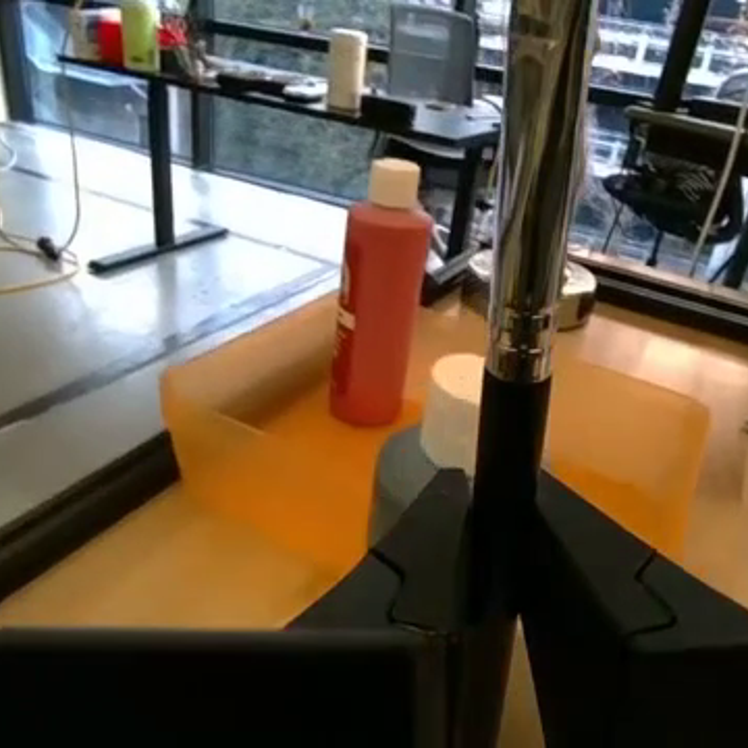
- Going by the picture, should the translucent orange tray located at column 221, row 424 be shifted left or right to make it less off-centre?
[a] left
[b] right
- b
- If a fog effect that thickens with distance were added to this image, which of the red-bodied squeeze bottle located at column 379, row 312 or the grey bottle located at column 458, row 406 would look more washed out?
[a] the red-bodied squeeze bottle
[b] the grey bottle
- a
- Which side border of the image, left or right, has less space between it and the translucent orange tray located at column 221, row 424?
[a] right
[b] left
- b
